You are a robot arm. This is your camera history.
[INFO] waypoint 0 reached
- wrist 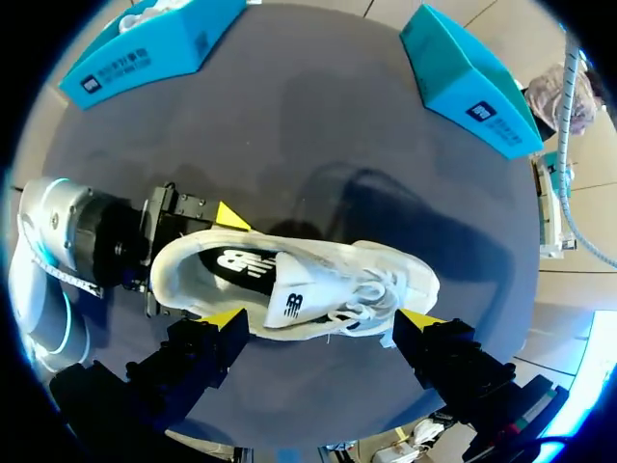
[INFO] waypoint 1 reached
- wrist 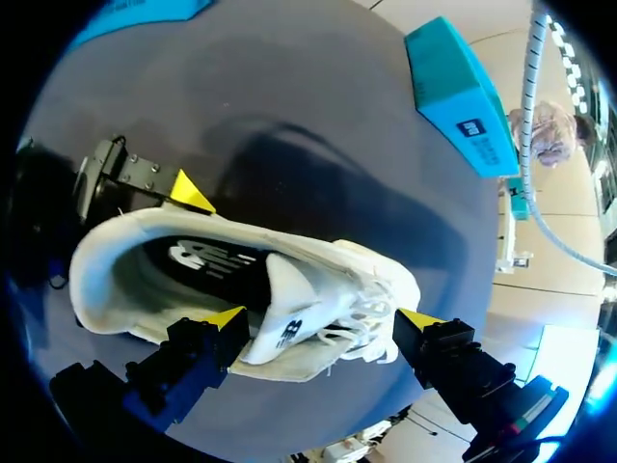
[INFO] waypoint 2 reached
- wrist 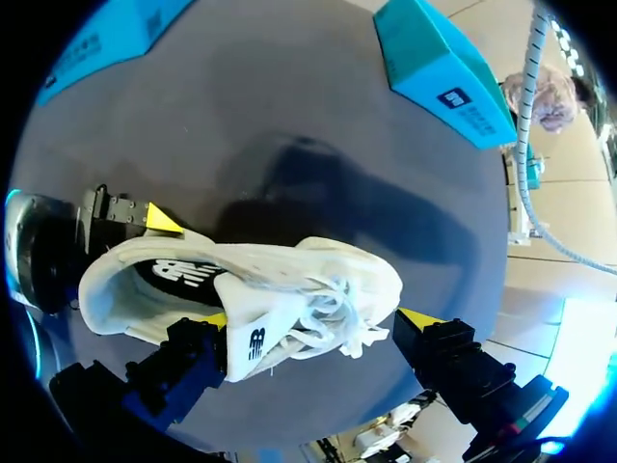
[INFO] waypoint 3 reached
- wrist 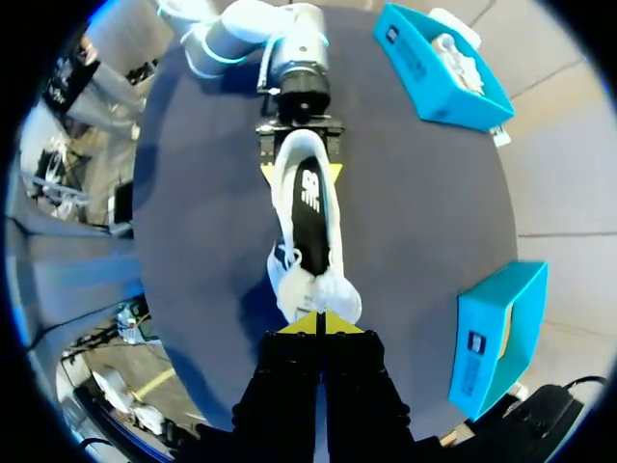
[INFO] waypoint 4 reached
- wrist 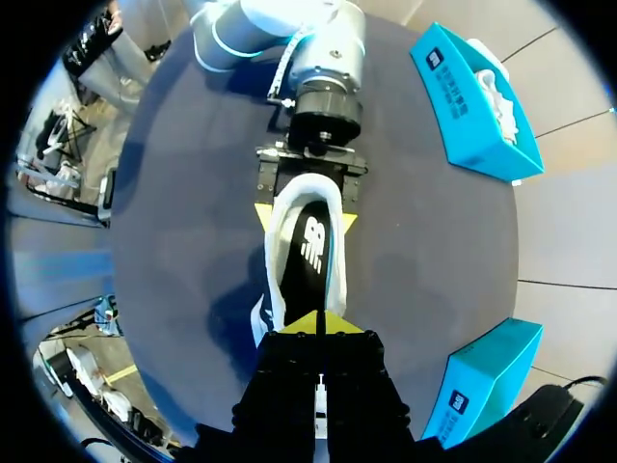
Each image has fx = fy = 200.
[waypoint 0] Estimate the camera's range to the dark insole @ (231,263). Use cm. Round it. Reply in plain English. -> 18 centimeters, roughly.
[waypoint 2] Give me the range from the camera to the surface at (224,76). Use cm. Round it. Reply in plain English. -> It's about 17 centimeters away.
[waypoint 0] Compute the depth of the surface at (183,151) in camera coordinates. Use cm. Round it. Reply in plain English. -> It's 20 centimeters away.
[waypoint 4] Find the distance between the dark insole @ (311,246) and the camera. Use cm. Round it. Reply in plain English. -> Estimated at 24 centimeters.
